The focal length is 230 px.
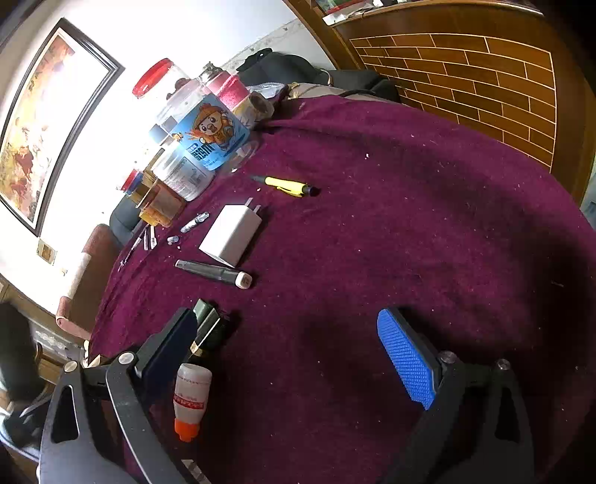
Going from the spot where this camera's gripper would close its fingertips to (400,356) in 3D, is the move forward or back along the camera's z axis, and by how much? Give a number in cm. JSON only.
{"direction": "back", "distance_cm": 4.9}

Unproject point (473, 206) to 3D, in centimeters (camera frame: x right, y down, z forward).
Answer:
(11.0, -2.3, 10.0)

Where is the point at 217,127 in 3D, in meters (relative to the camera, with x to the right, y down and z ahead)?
(-0.101, -0.173, 0.298)

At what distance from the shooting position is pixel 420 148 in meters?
0.12

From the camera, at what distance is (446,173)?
0.11 meters

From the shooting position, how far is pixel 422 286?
0.11m

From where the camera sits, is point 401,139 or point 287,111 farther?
point 287,111

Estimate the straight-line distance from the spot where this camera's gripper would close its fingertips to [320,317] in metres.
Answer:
0.02

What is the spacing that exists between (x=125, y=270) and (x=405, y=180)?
2.139 feet

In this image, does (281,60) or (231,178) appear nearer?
(231,178)

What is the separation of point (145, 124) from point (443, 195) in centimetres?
174.8

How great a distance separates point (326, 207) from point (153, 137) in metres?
0.45

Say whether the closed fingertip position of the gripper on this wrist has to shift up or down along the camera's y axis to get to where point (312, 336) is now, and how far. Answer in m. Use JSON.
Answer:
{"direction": "down", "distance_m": 0.019}

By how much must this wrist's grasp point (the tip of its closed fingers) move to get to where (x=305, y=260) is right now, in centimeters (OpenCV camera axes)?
(1.3, -2.5, 3.9)

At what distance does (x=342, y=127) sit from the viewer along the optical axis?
0.19 metres

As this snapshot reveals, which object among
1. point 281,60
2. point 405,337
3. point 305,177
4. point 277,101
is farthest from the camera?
point 281,60

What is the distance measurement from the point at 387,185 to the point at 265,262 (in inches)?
4.58

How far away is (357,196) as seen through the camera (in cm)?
16.9

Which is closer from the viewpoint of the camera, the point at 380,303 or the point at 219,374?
the point at 380,303

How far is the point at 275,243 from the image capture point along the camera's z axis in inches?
7.78

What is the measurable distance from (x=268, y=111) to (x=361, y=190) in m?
0.31

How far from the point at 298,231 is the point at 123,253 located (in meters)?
0.74

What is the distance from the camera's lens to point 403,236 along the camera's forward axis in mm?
128

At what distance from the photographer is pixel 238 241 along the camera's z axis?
208mm

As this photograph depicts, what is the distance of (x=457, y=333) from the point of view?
8.2cm

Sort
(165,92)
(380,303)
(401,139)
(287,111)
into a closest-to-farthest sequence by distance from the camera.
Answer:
(380,303) → (401,139) → (165,92) → (287,111)

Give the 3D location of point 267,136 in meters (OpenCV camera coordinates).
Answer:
(-0.028, -0.160, 0.315)
